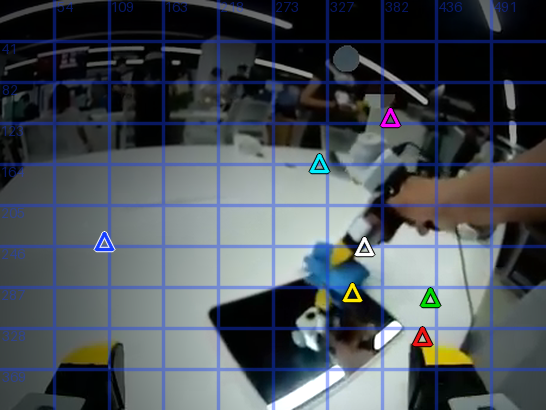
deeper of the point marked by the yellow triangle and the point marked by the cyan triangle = point marked by the cyan triangle
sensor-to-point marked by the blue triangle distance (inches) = 14.3
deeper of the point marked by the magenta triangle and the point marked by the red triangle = point marked by the magenta triangle
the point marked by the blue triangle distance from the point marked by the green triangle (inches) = 23.3
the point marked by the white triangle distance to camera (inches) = 13.5
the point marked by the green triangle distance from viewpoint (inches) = 14.7
